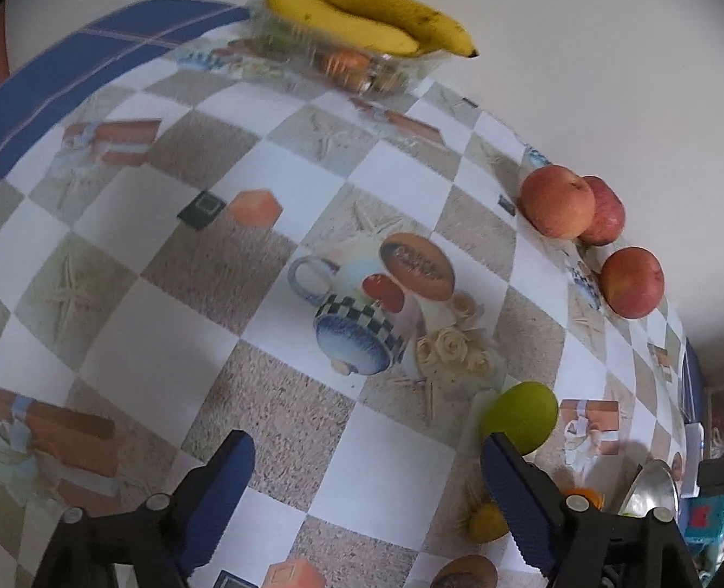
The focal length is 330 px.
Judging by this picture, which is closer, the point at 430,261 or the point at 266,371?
the point at 266,371

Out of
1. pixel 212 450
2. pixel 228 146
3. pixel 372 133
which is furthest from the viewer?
pixel 372 133

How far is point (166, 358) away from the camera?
0.136 meters

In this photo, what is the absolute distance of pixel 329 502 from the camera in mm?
134

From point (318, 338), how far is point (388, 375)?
4.2 cm

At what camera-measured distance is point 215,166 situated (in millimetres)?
186

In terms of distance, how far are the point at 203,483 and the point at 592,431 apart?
0.907ft

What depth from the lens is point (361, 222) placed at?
203 millimetres

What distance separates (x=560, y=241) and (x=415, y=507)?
0.284m

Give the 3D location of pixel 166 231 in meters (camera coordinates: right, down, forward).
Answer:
(-0.107, -0.038, 0.160)

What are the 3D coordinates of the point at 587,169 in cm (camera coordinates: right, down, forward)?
(28.7, -17.4, 33.8)

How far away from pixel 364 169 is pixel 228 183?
3.67 inches

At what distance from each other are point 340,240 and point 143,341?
0.121 metres

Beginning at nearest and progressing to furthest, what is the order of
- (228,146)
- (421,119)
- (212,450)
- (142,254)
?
(212,450), (142,254), (228,146), (421,119)

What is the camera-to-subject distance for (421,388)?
6.90 inches

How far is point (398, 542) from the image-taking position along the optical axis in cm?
13.4

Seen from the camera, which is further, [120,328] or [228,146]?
[228,146]

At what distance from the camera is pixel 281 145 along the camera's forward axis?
0.686ft

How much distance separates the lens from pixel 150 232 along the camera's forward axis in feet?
0.514

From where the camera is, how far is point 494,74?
1.015 ft

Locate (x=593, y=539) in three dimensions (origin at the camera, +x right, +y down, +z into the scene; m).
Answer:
(0.055, 0.054, 0.047)

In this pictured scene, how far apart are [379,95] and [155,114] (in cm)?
20.1
